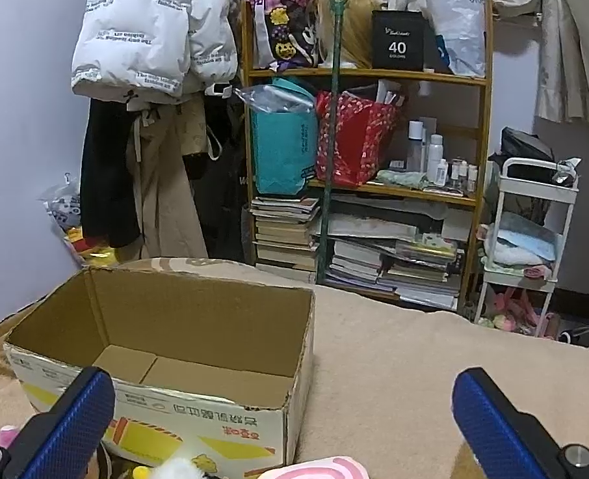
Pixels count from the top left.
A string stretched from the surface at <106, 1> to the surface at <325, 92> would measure 64.2 cm.
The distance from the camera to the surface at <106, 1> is 78.3 cm.
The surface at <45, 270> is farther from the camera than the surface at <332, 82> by 20.5 cm.
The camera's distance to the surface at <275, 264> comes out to 128.8 cm.
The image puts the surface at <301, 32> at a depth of 105.7 cm.
